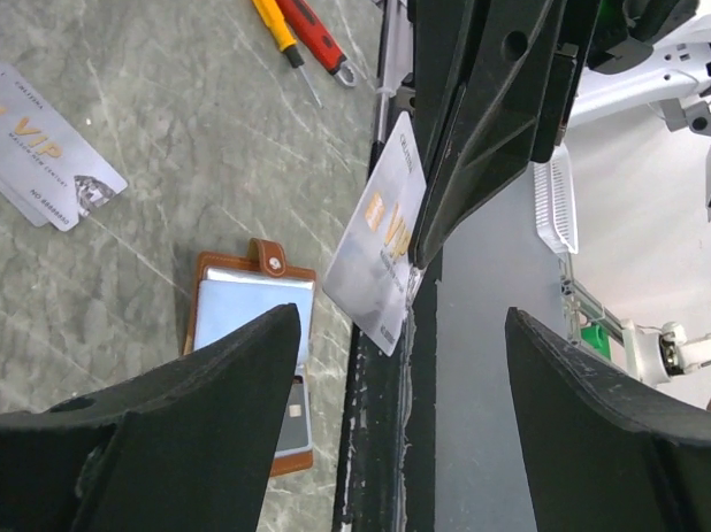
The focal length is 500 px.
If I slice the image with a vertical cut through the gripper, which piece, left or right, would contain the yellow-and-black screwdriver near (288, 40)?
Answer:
Left
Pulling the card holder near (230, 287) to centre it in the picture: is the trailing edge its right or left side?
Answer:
Left
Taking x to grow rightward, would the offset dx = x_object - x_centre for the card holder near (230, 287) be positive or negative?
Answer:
Negative
